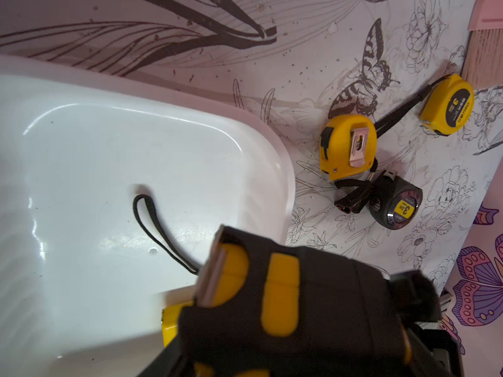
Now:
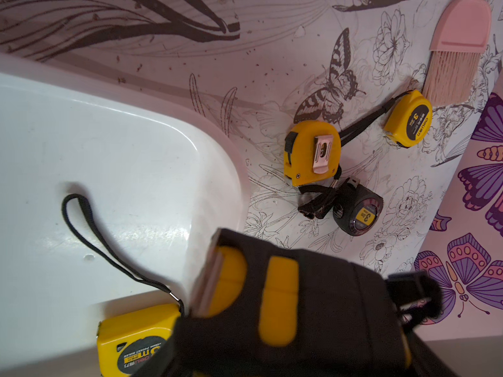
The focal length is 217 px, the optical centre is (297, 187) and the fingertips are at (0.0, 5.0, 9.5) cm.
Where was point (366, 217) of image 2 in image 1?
[405, 209]
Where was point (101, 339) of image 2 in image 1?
[165, 324]
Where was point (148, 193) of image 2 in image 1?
[200, 192]
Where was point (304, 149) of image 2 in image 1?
[341, 143]
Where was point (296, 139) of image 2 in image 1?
[332, 134]
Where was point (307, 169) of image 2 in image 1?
[344, 162]
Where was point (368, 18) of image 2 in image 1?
[401, 5]
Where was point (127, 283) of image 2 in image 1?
[184, 274]
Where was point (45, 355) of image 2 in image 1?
[120, 337]
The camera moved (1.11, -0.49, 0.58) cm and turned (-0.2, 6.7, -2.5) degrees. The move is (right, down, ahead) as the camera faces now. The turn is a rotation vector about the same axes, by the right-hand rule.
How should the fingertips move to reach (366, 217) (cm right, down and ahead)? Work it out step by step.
Match in image 1: (405, 209)
Lens distortion: small
Without the rotation = (405, 209) rotated by (0.2, -6.7, 2.5) degrees = (374, 211)
Parallax in x = 374 − 366 = 8 px, too small to triangulate
Estimated depth ≈ 26.0 cm
Right of the camera ≈ 8.3 cm
Down from the camera ≈ 3.3 cm
Offset = (right, down, depth) − fingertips = (8.3, 3.3, 26.0) − (0.0, 5.0, 9.5) = (8.3, -1.7, 16.5) cm
Between the fingers? no
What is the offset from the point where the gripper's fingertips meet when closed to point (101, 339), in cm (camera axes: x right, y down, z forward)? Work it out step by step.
Match in image 1: (165, 324)
Lens distortion: small
Without the rotation = (165, 324) rotated by (0.2, -6.7, 2.5) degrees = (121, 328)
Parallax in x = 121 − 101 = 20 px
Pixels from centre = 121 − 297 = -176 px
Depth = (focal length × move right − pixels from centre × move ahead) / parallax = (217 × 1.11 − (-176) × 0.58) / 20 = (240.87 − (-102.08)) / 20 = 342.95 / 20 = 17.1 cm
Right of the camera ≈ -15.5 cm
Down from the camera ≈ 11.3 cm
Offset = (right, down, depth) − fingertips = (-15.5, 11.3, 17.1) − (0.0, 5.0, 9.5) = (-15.5, 6.3, 7.6) cm
Between the fingers? no
